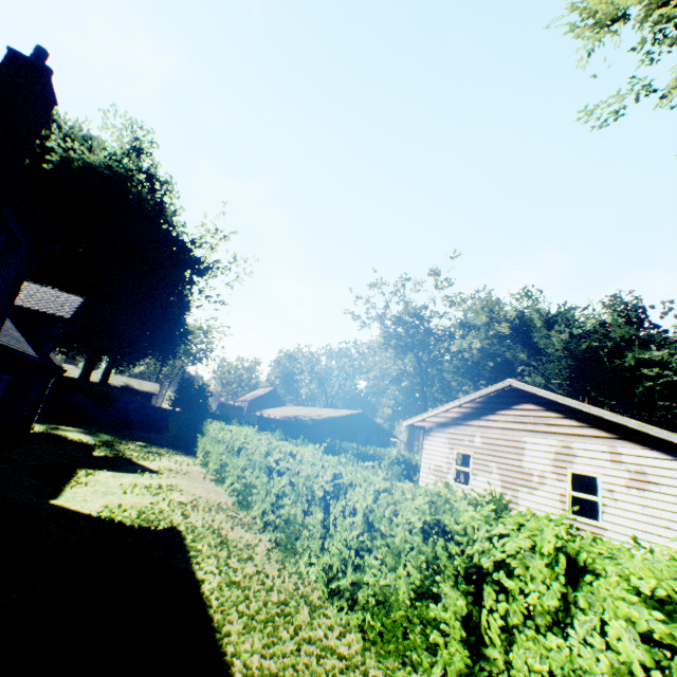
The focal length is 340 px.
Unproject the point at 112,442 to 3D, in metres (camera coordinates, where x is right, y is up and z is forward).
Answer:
(-12.20, -5.63, 18.28)

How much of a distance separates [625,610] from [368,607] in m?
3.55

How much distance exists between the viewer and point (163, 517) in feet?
28.0

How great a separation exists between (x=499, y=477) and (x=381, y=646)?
11.0 metres

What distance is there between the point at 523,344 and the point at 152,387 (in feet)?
239

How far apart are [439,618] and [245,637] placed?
2.67 metres

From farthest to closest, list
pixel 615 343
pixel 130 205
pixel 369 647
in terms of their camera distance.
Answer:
pixel 615 343
pixel 130 205
pixel 369 647

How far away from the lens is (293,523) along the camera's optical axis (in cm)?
787

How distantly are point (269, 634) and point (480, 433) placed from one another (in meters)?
13.0

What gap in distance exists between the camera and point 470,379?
71.3 m

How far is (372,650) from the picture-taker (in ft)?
16.0

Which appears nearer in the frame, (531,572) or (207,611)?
(531,572)

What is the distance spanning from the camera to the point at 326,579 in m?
5.97

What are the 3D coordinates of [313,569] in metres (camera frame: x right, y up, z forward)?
(-0.48, -4.42, 6.48)

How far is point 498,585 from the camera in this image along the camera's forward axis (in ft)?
13.2

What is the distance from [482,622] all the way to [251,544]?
5.68 m

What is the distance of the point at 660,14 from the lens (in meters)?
5.20

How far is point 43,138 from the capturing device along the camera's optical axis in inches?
1359

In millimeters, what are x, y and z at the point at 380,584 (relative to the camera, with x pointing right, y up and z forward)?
(650, -3826, 5266)

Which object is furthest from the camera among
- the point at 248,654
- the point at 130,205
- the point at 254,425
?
the point at 130,205

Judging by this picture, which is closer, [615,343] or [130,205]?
[130,205]

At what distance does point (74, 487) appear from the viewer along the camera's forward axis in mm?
9773

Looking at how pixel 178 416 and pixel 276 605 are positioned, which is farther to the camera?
pixel 178 416
